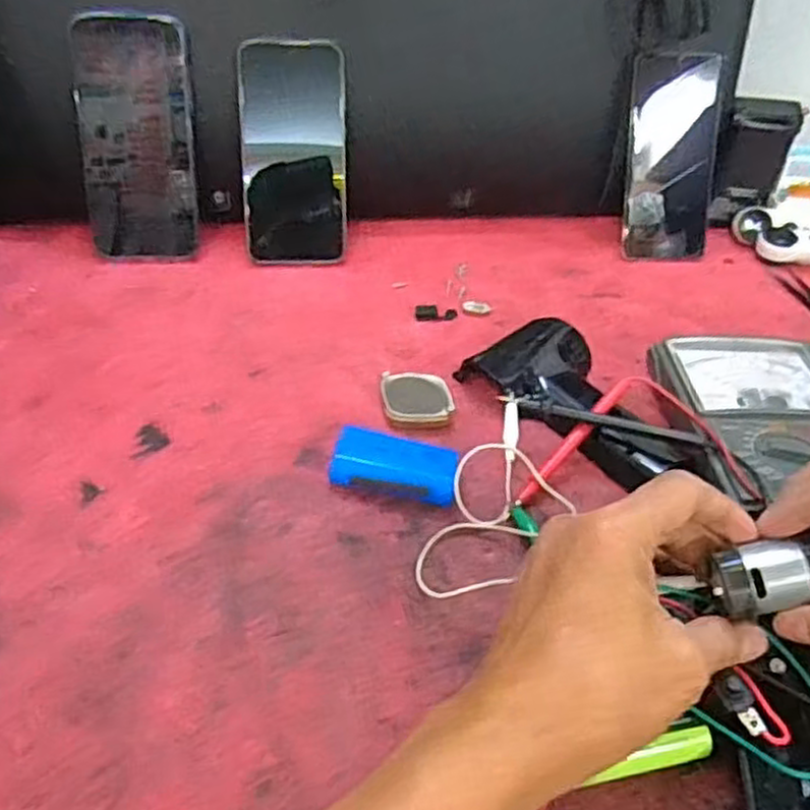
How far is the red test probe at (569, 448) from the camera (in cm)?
43.1
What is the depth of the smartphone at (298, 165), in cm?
58.3
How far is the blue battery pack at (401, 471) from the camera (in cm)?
40.5
